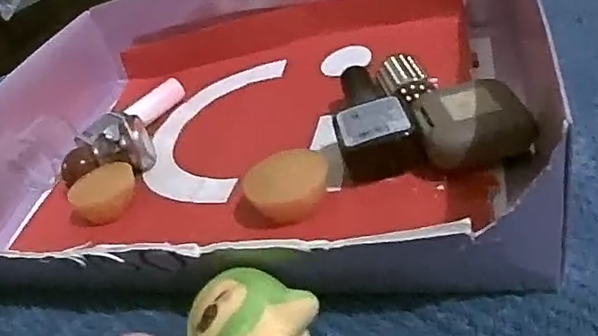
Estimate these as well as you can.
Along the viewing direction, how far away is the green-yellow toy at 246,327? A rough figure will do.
6 in, roughly.
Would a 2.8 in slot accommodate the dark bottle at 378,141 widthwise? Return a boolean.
True
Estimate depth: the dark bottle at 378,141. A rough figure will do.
The depth is 9 in.
